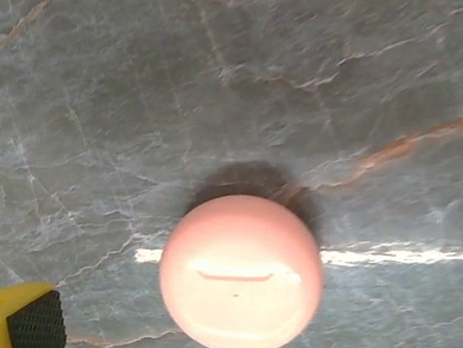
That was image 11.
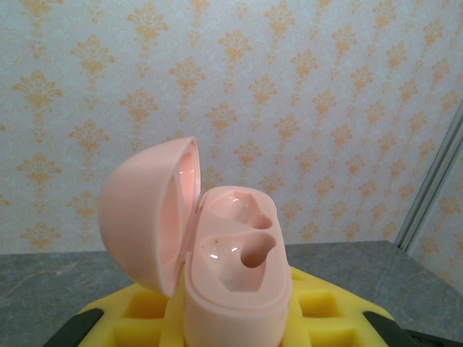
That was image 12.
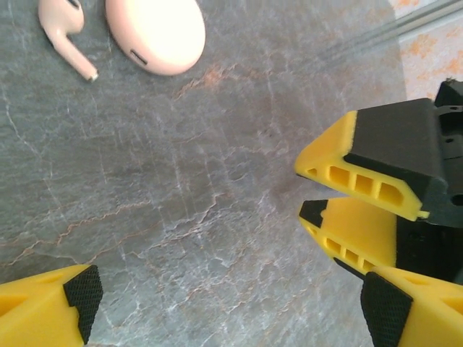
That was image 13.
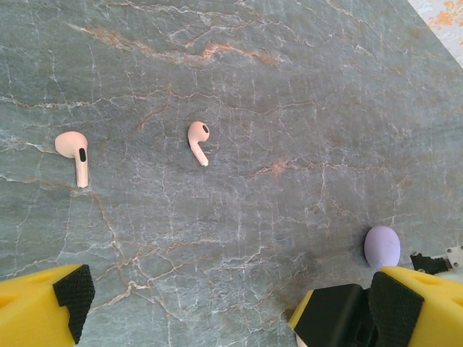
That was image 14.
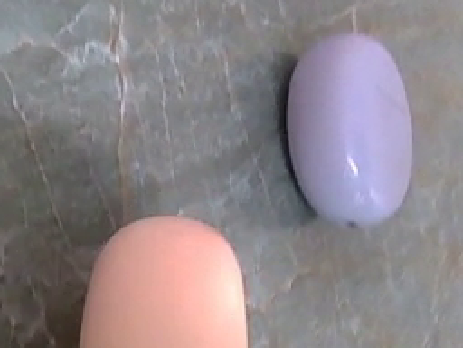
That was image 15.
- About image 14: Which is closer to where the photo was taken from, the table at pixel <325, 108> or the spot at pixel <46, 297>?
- the spot at pixel <46, 297>
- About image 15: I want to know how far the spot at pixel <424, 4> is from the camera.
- 310 millimetres
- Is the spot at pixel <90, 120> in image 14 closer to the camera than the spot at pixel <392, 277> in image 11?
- no
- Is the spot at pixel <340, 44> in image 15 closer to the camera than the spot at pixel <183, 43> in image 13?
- no
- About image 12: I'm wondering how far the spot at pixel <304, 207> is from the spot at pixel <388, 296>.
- 249 millimetres
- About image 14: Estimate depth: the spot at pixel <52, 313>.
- 74 millimetres
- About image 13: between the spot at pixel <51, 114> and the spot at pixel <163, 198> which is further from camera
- the spot at pixel <163, 198>
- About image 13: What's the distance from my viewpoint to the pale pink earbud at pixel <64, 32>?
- 109 millimetres
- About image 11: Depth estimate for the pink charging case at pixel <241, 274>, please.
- 135 millimetres
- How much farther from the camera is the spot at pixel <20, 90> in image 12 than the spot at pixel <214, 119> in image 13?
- 234 millimetres
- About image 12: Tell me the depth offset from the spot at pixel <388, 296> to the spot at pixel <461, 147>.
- 129 millimetres
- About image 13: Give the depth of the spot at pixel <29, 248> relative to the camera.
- 98 millimetres
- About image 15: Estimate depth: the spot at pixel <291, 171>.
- 183 millimetres
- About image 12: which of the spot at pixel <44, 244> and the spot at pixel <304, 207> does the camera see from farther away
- the spot at pixel <304, 207>
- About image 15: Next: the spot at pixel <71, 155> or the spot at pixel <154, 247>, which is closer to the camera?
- the spot at pixel <154, 247>
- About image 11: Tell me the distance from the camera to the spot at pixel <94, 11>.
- 141 millimetres
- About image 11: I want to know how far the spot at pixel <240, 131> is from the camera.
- 145 millimetres
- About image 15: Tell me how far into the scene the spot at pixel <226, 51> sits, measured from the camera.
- 160 millimetres
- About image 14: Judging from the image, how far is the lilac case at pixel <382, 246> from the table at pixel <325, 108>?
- 158 millimetres
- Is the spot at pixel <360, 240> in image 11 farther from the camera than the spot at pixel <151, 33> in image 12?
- no
